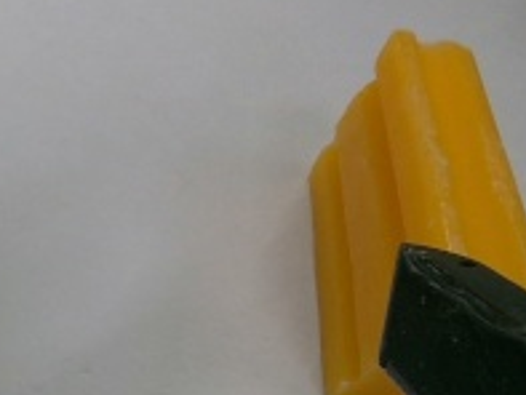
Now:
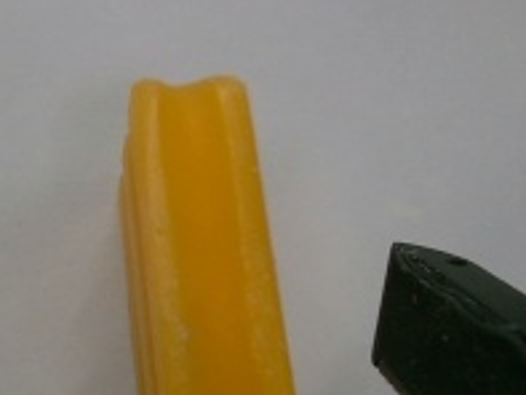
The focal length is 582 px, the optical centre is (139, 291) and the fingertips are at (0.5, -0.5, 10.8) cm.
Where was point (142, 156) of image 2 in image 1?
[396, 90]
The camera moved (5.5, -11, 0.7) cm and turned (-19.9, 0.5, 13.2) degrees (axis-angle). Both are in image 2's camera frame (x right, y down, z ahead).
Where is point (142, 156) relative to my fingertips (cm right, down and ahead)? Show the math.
Match in image 1: (396, 90)
Lens distortion: small
With the camera's turn undone = (396, 90) rotated by (19.9, -0.5, -13.2) degrees = (358, -249)
Parallax in y = -249 - 156 = -405 px
Pixels from centre = -249 - 291 = -540 px
Depth = (focal length * move down - pixels from centre * move ahead) / parallax = (582 * (-11) - (-540) * 0.7) / (-405) = (-6402 - (-378)) / (-405) = -6024 / (-405) = 14.9 cm
Right of the camera = (x - centre x) * depth / focal length = (142 - 139) * 14.9 / 582 = 0.1 cm
Down from the camera = (y - centre y) * depth / focal length = (156 - 291) * 14.9 / 582 = -3.5 cm
Offset = (right, down, depth) - fingertips = (0.1, -3.5, 14.9) - (0.5, -0.5, 10.8) = (-0.4, -3.0, 4.1) cm
Between the fingers? no
